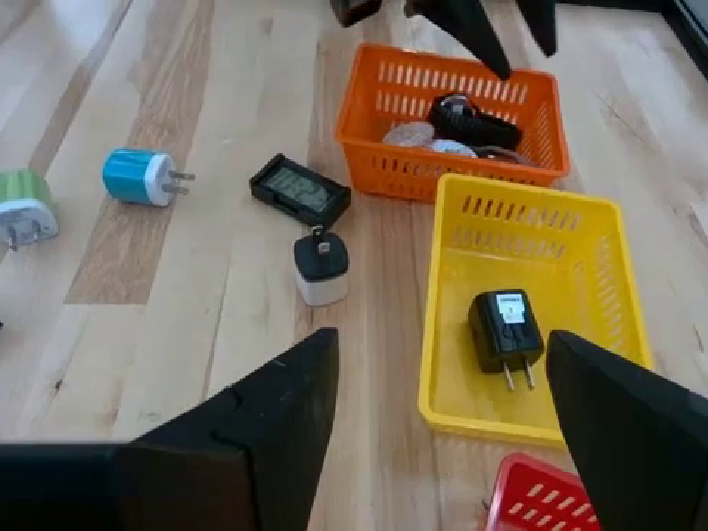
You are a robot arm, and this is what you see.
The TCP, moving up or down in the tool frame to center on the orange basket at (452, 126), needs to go 2.9 cm up.
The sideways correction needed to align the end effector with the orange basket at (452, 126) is 2.8 cm to the right.
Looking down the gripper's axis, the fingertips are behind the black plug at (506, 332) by 13.6 cm.
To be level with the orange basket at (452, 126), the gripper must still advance 27.9 cm.
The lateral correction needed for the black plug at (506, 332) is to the right.
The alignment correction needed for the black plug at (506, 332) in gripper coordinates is 4.7 cm to the right and 6.9 cm down.
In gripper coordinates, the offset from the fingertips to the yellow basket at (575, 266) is 10.7 cm to the right, 5.6 cm down and 20.6 cm forward.
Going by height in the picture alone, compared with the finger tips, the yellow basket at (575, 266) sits higher.
